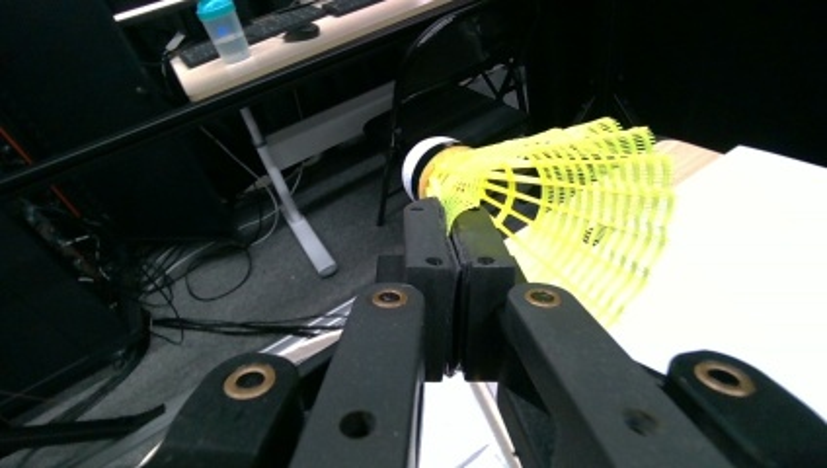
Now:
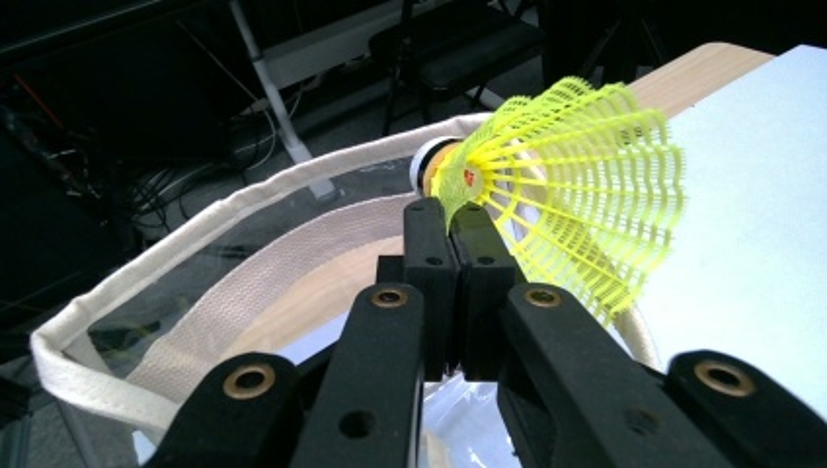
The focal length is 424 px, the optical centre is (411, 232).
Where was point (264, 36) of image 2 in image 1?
[267, 123]
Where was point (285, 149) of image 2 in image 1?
[287, 224]
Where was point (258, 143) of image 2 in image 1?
[261, 219]
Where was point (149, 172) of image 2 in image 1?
[156, 251]
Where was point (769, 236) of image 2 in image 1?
[718, 338]
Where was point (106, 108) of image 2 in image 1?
[119, 195]
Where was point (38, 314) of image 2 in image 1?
[40, 404]
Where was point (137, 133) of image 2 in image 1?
[147, 217]
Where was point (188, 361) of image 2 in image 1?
out of view
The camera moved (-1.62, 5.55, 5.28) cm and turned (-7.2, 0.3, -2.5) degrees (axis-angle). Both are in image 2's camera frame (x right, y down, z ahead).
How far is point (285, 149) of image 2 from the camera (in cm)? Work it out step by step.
In image 1: (287, 224)
Lens distortion: small
Without the rotation = (287, 224) rotated by (7.2, -0.3, 2.5) degrees = (285, 165)
Disparity in y = 165 - 149 = 16 px
Pixels from centre = 165 - 232 = -67 px
Depth = (focal length * move down - pixels from centre * move ahead) / disparity = (424 * 5.55 - (-67) * 5.28) / 16 = (2353.2 - (-353.76)) / 16 = 2706.96 / 16 = 169.2 cm
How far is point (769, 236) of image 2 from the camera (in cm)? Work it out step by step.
In image 1: (718, 338)
Lens distortion: small
Without the rotation = (718, 338) rotated by (7.2, -0.3, 2.5) degrees = (703, 295)
Disparity in x = 703 - 769 = -66 px
Pixels from centre = 703 - 411 = 292 px
Depth = (focal length * move right - pixels from centre * move ahead) / disparity = (424 * (-1.62) - 292 * 5.28) / (-66) = (-686.88 - 1541.76) / (-66) = -2228.64 / (-66) = 33.8 cm
